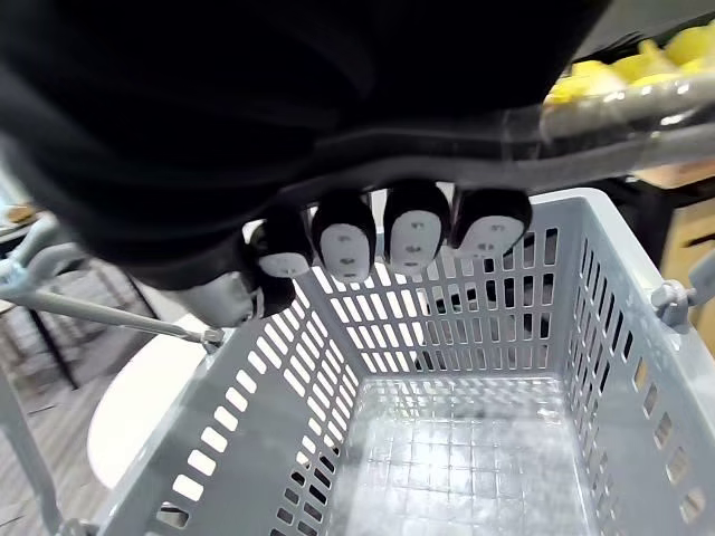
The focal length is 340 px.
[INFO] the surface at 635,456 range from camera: 14.9 centimetres
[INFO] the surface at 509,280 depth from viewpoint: 30.5 centimetres
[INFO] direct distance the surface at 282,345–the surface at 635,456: 23.8 centimetres
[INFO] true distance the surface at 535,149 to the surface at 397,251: 3.7 centimetres
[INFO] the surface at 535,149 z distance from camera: 6.4 centimetres
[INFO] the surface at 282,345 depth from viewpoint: 29.6 centimetres
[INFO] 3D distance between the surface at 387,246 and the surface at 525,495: 29.3 centimetres
